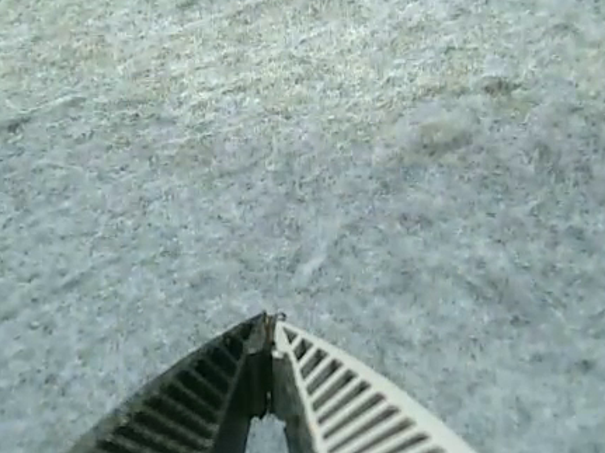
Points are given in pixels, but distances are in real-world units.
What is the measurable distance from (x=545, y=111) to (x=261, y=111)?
0.075m

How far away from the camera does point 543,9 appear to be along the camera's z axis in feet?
0.590

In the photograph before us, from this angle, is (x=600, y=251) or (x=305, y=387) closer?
(x=305, y=387)

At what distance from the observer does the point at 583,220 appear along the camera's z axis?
15.6cm

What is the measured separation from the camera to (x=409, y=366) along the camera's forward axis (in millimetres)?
144

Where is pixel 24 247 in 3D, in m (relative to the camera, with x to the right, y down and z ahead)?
(-0.069, 0.005, 0.157)

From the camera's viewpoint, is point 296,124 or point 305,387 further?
point 296,124

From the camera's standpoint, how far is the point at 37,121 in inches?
6.72

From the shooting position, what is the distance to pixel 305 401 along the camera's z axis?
99 millimetres

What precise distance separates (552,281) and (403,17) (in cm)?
8.4

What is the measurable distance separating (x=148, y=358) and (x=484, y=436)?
0.254 ft

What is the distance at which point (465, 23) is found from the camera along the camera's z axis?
0.586 ft

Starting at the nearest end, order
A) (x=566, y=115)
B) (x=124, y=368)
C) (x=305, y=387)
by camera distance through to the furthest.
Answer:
(x=305, y=387) → (x=124, y=368) → (x=566, y=115)

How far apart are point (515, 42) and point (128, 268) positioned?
0.120m

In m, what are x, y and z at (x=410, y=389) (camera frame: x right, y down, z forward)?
(0.024, 0.037, 0.142)

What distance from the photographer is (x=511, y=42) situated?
0.176m

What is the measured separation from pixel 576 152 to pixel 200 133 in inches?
3.84

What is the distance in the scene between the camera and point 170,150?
0.545ft

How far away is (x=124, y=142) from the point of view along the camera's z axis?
0.549ft

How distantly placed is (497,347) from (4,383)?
113 millimetres

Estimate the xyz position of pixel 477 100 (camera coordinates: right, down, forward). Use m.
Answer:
(0.047, -0.034, 0.169)

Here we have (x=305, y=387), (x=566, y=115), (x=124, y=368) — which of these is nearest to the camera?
(x=305, y=387)
